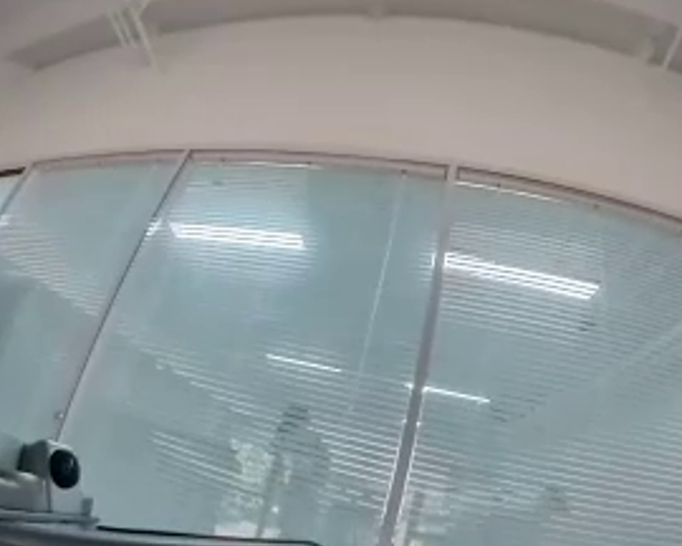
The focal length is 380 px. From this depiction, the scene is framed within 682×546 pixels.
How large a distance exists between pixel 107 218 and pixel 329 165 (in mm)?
833

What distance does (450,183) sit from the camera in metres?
1.257

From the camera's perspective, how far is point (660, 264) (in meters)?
1.065

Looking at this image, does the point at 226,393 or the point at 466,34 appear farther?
the point at 466,34

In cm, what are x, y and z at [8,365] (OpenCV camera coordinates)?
(-115.9, 26.3, 102.8)

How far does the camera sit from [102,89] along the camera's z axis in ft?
5.835

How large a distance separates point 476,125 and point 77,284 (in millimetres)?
1515

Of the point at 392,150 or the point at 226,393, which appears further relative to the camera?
the point at 392,150

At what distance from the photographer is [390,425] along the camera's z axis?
35.03 inches

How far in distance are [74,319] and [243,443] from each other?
736 mm

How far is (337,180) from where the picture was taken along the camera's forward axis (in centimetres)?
129.4

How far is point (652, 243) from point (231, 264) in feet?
4.472

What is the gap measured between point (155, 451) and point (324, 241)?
0.785 meters

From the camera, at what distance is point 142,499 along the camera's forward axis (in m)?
0.814

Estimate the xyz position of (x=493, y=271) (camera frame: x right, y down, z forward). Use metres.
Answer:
(0.440, -0.014, 1.084)

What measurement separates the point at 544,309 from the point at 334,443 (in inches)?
27.08

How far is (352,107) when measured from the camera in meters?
1.461

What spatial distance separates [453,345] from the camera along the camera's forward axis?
98.6 cm

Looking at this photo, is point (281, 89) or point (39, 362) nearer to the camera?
point (39, 362)

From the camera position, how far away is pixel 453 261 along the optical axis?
110.9cm

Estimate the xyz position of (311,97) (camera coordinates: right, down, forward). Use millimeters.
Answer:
(-107, -704, 1517)
